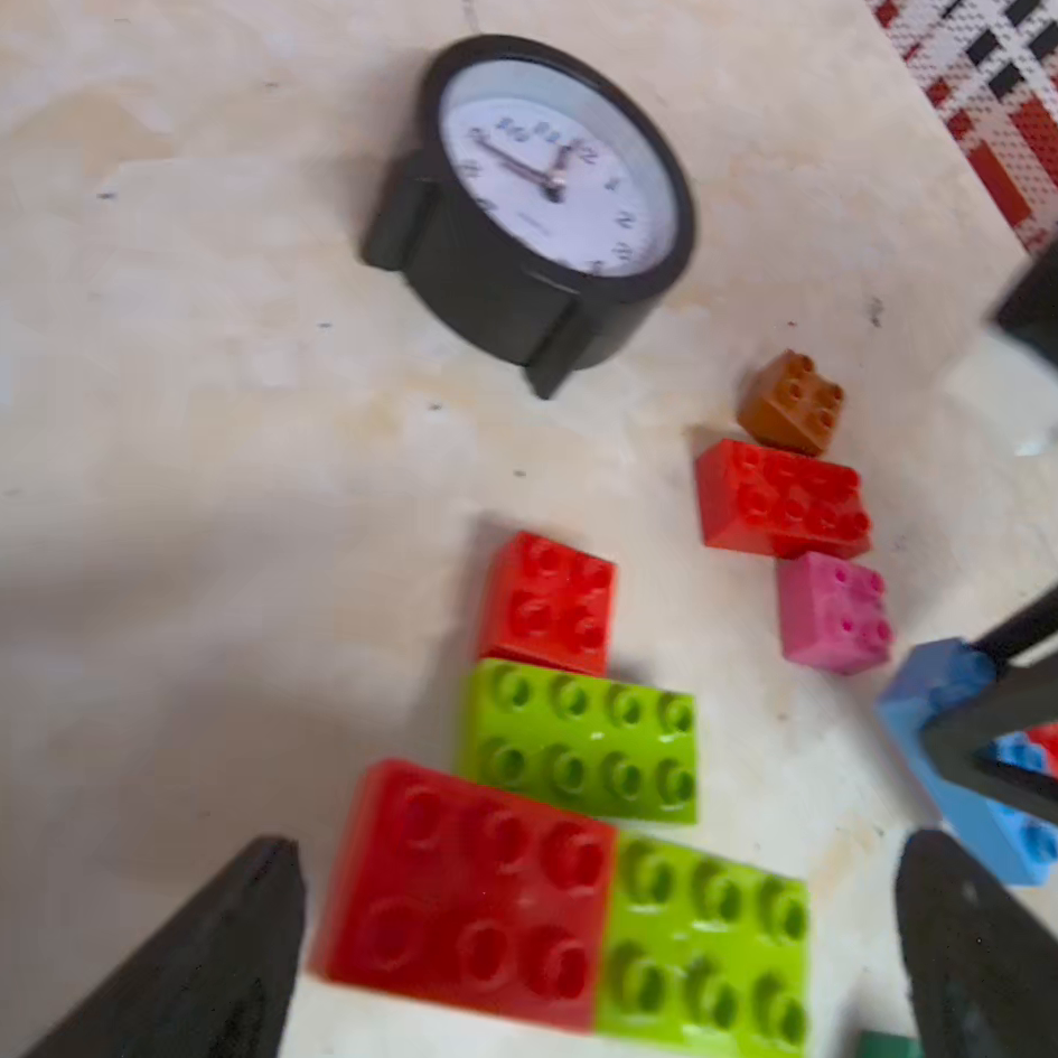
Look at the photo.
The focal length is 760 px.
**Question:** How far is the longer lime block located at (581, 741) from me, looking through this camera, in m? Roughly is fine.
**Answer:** Around 0.19 metres.

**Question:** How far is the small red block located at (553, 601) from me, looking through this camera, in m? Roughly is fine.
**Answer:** Around 0.20 metres.

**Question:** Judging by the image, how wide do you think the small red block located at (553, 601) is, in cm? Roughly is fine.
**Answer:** 3 centimetres

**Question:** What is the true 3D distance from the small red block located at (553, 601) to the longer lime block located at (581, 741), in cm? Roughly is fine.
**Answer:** They're about 3 centimetres apart.

